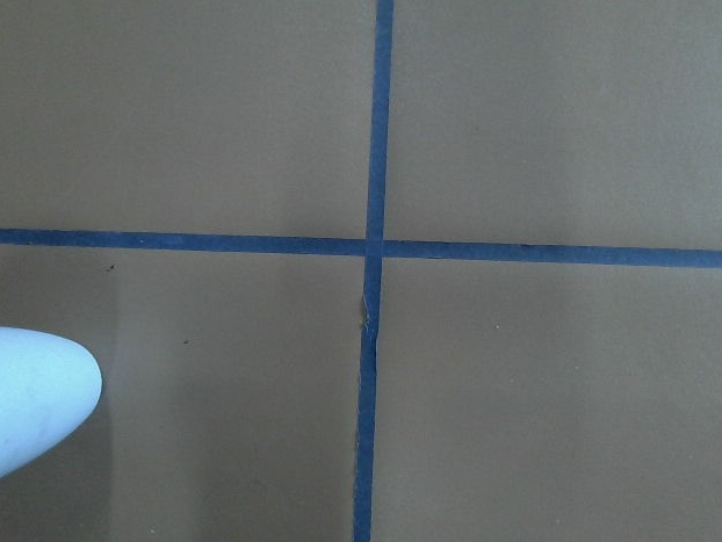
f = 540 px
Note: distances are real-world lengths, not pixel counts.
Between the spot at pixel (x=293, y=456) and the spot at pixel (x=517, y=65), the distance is 0.27 m.
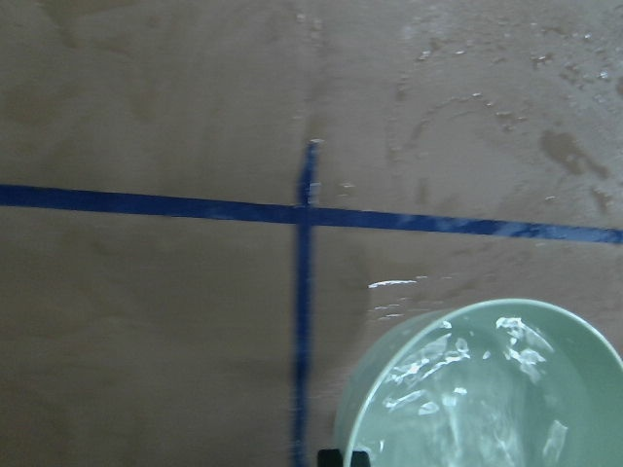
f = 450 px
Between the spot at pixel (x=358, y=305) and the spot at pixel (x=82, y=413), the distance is 0.16 m.
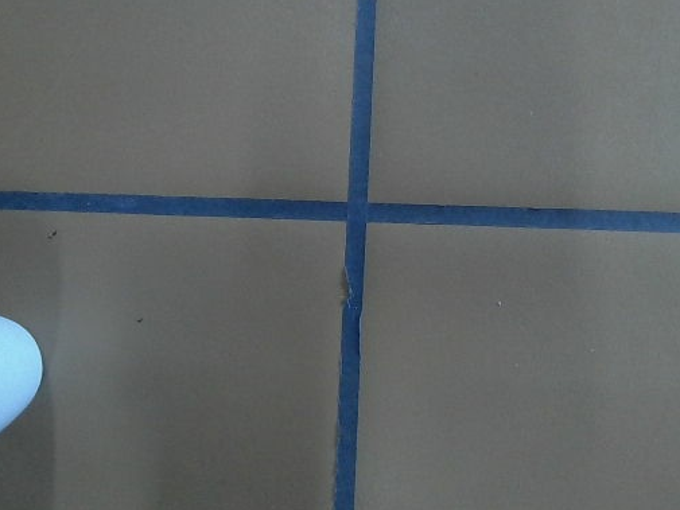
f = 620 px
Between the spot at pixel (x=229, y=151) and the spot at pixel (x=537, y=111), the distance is 0.16 m.
